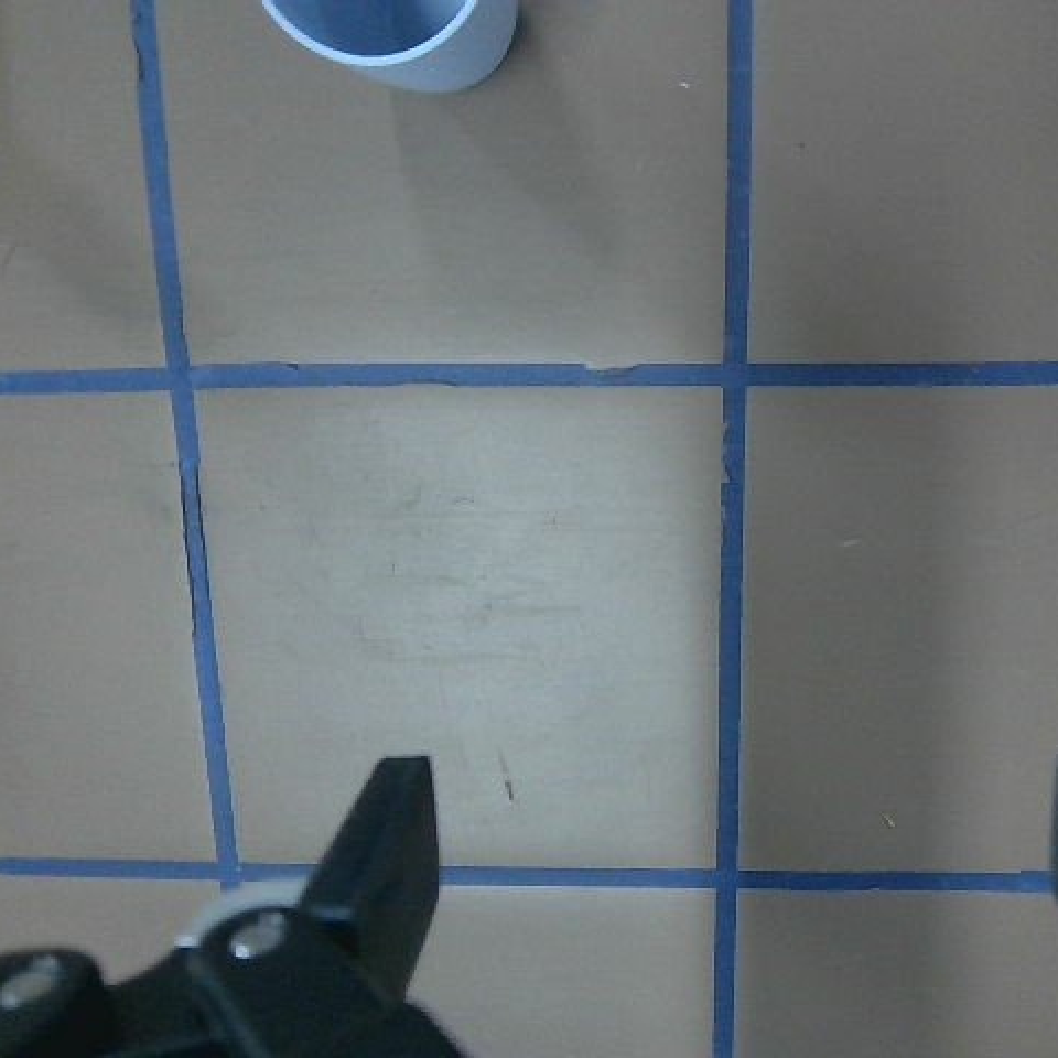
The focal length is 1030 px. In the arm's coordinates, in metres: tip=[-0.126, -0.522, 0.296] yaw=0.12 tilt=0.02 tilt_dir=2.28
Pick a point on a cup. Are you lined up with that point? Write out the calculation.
Cup: at (378, 34)
Spot straight below the gripper: (718, 488)
Offset right in the picture ≈ -0.129 m
Offset up in the picture ≈ 0.181 m
Picture right, in the arm's axes = (cos(yaw), sin(yaw)) = (cos(0.12), sin(0.12)) = (0.993, 0.120)
Picture up, in the arm's axes = (-sin(yaw), cos(yaw)) = (-0.120, 0.993)
Move = offset right × picture right + offset up × picture up = -0.129 × (0.993, 0.120) + 0.181 × (-0.120, 0.993) = (-0.150, 0.164) m
Goal = tip + move = (-0.126, -0.522) + (-0.150, 0.164) = (-0.276, -0.358) m
Length of the move = √((-0.150)² + 0.164²) = 0.222 m
Lined up (within 0.02 m)? 0.222 ≥ 0.02, so no
